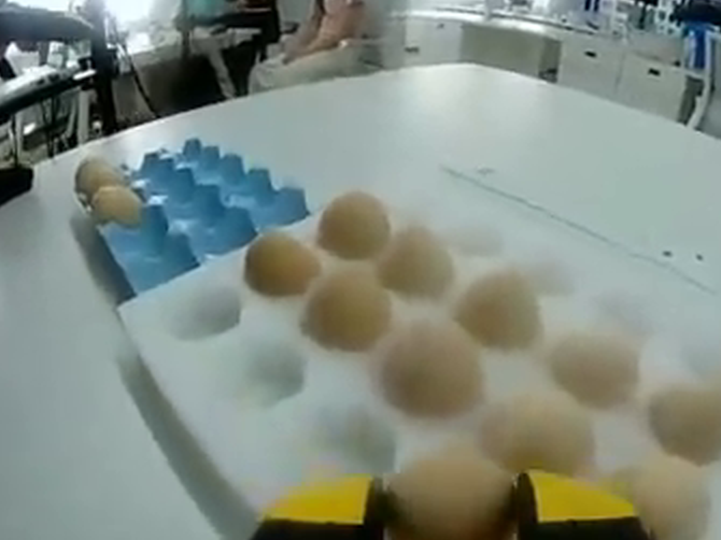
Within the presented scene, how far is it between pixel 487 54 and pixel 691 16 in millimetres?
3259

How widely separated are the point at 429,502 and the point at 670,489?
0.085m

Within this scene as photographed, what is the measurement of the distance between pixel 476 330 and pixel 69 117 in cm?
206.2

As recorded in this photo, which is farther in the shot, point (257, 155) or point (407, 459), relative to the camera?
point (257, 155)

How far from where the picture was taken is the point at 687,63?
1750 millimetres

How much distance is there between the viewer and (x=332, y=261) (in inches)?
9.79

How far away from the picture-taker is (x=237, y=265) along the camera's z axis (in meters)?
0.249

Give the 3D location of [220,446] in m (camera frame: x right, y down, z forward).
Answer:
(-0.055, 0.066, 0.157)

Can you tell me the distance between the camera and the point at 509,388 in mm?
170

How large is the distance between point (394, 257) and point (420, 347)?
6.7 centimetres

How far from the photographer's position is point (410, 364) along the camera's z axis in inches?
7.04

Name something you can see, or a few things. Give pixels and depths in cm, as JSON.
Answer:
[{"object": "white tray", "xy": [218, 379], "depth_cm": 18.5}, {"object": "blue egg tray", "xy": [218, 211], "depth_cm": 31.7}]

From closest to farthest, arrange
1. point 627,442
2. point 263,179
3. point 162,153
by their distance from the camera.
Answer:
point 627,442, point 263,179, point 162,153

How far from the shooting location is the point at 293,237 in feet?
0.816

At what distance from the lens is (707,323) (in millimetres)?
236

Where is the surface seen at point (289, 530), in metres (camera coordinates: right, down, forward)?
(-0.016, 0.051, 0.078)

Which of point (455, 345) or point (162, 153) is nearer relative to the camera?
point (455, 345)

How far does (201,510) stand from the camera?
164 mm
